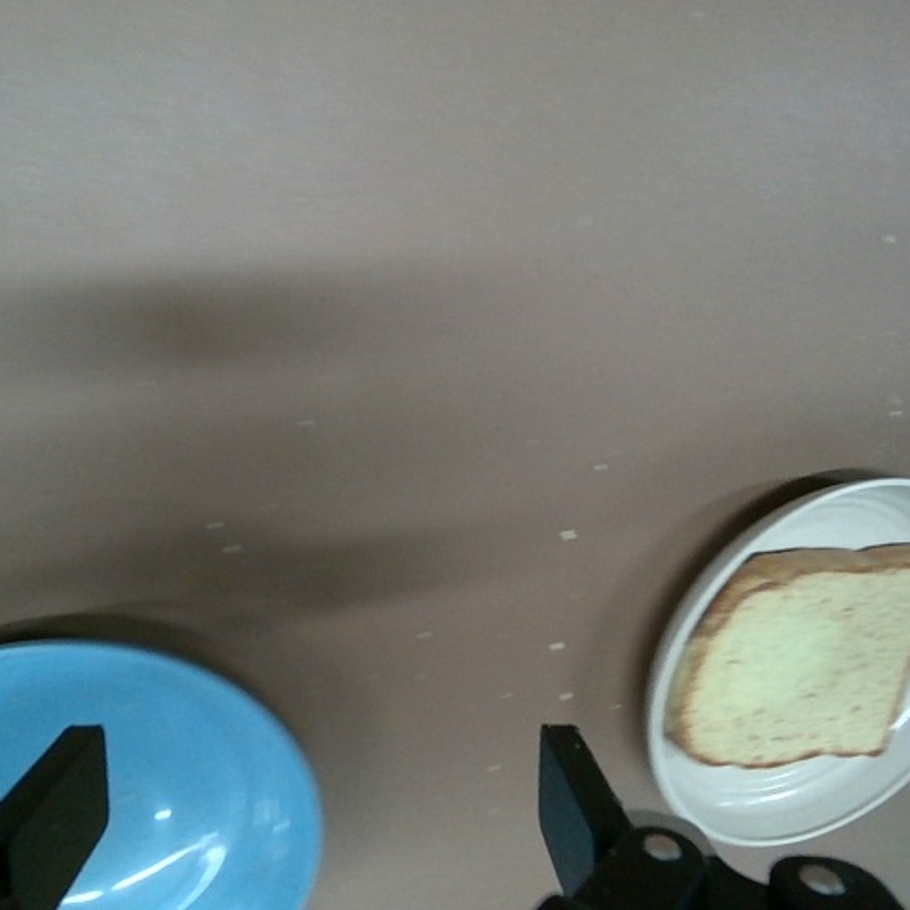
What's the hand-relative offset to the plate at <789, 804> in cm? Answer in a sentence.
Travel 23.2 cm right, 13.9 cm down and 21.2 cm forward.

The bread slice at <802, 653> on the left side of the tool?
no

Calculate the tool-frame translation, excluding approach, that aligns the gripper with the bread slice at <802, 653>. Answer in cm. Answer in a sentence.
In the end effector's frame, pointing the fingers straight at the bread slice at <802, 653> calls for a shift of 21.5 cm right and 4.4 cm down.

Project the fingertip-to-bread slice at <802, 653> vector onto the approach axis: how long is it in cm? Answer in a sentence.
The bread slice at <802, 653> is 18.0 cm ahead.

